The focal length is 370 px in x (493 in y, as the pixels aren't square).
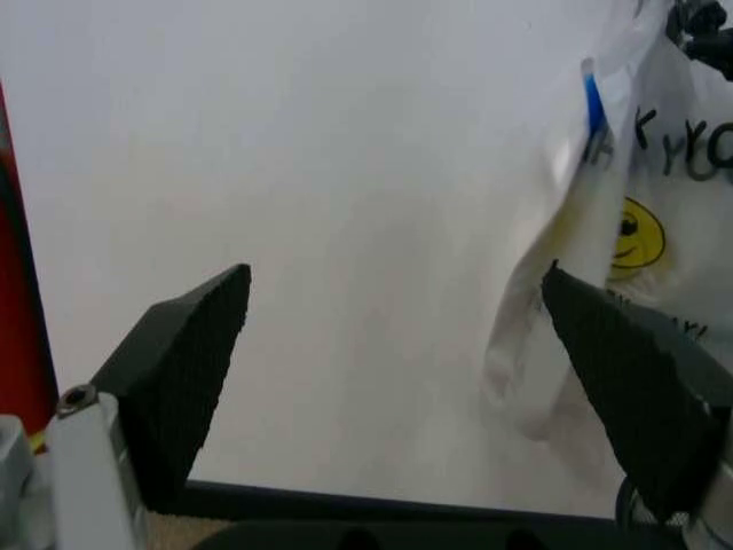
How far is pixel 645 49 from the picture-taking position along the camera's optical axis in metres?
0.39

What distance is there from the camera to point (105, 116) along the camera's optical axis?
0.47 metres

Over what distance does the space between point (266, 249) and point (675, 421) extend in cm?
46.3

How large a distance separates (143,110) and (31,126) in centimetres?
15.5

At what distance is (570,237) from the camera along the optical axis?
16.71 inches

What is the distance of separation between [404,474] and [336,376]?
15.5cm

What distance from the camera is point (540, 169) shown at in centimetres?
45.1

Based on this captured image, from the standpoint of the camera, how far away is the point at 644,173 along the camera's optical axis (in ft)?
1.34

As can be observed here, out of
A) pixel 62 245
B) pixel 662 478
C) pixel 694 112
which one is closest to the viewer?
pixel 662 478

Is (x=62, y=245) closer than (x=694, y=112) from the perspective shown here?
No

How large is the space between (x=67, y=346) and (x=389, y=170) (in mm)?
513

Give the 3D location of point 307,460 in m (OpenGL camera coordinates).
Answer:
(-0.086, -0.205, -0.555)

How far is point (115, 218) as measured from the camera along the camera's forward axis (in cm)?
49.7

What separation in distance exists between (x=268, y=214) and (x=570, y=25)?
397 mm

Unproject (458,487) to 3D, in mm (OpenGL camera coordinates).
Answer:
(139, -233, -549)

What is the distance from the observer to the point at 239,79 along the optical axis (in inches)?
17.72

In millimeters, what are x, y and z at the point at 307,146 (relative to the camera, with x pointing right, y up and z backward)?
(-72, 124, -462)

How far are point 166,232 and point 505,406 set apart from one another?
480 mm

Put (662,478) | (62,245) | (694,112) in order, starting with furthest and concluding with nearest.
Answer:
(62,245), (694,112), (662,478)

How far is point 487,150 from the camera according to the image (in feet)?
1.48

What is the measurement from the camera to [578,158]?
1.262 ft

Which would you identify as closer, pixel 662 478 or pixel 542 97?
pixel 662 478

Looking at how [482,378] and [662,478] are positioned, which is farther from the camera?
[482,378]
